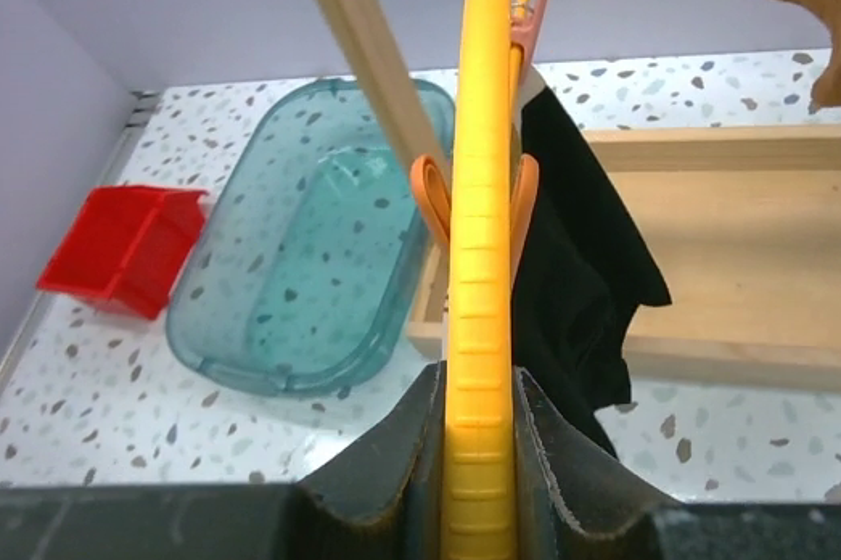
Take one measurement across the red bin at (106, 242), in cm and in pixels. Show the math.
Actual span ~ 13.7 cm
Edge pixels: (76, 217), (180, 268)
Span in pixels = sqrt((180 - 76)**2 + (268 - 217)**2) = 116 px
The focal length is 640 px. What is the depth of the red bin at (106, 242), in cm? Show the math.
Distance from the camera = focal length * actual span / span in pixels = 640 * 13.7 / 116 = 75.6 cm
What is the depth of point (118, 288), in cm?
68.6
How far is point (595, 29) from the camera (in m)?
0.717
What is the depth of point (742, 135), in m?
0.590
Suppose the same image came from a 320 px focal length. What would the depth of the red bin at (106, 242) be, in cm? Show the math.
Distance from the camera = focal length * actual span / span in pixels = 320 * 13.7 / 116 = 37.8 cm
